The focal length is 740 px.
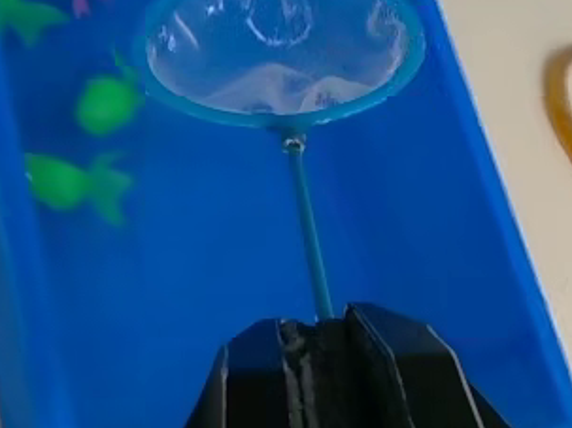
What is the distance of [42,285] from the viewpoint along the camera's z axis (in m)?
0.180

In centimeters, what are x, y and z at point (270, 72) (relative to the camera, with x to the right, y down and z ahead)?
(-0.4, -3.7, 20.5)

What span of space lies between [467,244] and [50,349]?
0.518 ft

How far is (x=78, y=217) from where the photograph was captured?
24.5 cm

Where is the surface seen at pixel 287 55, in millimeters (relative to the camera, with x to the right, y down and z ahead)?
(0, -42, 206)

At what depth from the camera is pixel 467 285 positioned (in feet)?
0.891

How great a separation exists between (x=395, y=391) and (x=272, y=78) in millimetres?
146

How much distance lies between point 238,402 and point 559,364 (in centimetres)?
21.0

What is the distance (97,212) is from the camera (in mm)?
248

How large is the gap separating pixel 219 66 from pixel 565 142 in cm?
29.8

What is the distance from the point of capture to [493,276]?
0.869 feet

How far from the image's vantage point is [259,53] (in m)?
0.207

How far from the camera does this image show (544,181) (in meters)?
0.424

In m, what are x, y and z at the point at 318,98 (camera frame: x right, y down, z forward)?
(0.008, -0.029, 0.198)

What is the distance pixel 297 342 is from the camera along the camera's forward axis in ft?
0.267

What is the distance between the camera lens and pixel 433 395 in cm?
6.8
